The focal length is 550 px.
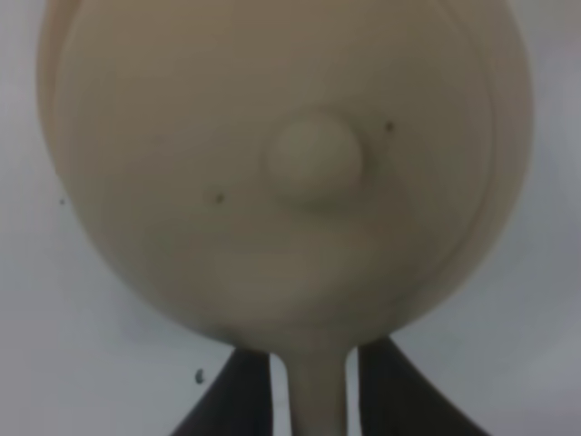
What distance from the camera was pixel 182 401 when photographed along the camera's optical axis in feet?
0.551

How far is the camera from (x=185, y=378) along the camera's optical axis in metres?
0.166

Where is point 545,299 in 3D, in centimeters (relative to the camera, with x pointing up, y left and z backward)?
(-2.5, -7.9, -17.6)

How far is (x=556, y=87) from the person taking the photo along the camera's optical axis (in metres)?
0.156

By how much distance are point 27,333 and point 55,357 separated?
0.010 m

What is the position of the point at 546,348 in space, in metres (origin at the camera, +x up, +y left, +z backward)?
(-0.042, -0.082, -0.181)

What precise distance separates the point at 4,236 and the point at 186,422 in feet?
0.299

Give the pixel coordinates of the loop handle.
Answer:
[319,400]

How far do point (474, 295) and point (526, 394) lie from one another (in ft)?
0.137

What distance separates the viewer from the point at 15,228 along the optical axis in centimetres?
14.8

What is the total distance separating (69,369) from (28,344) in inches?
0.52

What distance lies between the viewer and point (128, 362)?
0.532 feet

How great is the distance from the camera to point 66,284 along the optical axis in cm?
15.4

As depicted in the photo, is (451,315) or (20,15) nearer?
(20,15)

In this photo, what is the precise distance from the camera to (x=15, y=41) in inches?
5.36

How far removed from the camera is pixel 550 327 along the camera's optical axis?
179mm
